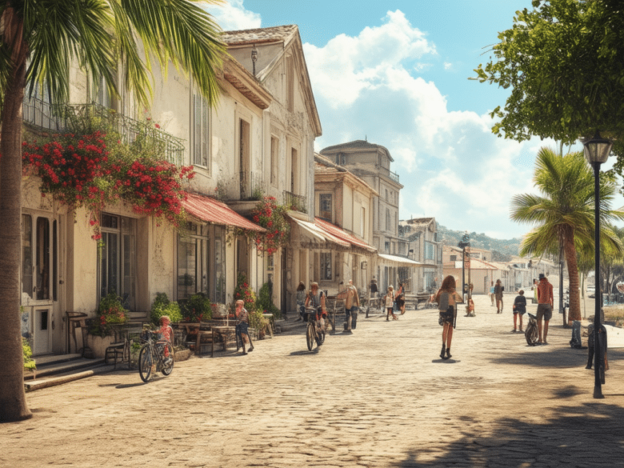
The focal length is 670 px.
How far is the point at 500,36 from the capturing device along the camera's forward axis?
7.70 m

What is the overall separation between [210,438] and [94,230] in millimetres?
7405

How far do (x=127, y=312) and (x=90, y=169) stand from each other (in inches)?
144

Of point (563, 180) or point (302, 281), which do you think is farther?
point (302, 281)

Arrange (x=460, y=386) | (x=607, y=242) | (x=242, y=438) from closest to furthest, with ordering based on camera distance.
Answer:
1. (x=242, y=438)
2. (x=460, y=386)
3. (x=607, y=242)

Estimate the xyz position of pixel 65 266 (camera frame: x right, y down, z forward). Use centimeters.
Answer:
(-456, 61, 1261)

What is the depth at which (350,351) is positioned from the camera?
15195mm

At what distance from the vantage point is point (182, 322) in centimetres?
1516

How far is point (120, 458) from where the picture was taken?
6.03m

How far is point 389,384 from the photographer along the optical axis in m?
10.2

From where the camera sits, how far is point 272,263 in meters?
23.4

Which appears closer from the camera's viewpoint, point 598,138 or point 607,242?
point 598,138

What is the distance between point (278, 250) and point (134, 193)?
10723 millimetres

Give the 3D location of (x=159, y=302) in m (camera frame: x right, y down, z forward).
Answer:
(-3.41, 1.54, 15.15)

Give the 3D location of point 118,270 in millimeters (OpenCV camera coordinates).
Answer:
(-4154, 775, 14615)

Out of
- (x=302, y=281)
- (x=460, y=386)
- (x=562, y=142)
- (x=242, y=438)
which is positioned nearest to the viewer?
(x=242, y=438)

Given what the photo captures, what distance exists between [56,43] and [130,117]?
303 inches

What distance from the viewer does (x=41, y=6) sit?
6791 millimetres

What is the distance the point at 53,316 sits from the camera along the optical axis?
12386 mm

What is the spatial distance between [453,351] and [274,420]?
8292 millimetres

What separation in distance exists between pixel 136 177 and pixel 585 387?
8.78 meters

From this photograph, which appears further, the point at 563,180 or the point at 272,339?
the point at 563,180

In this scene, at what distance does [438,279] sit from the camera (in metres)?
72.0
